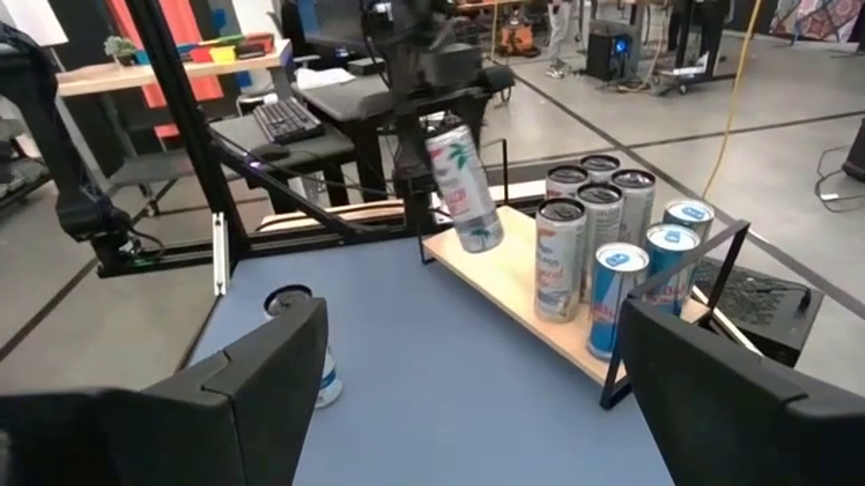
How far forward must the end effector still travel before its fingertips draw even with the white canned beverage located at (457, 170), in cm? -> Looks like 41.3 cm.
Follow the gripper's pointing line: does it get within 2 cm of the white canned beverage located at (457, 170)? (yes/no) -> No.
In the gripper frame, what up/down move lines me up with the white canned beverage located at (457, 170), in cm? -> It's 4.3 cm down in the gripper's frame.
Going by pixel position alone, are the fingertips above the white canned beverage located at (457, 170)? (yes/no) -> No.
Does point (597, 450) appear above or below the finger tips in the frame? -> Point (597, 450) appears below the finger tips in the frame.
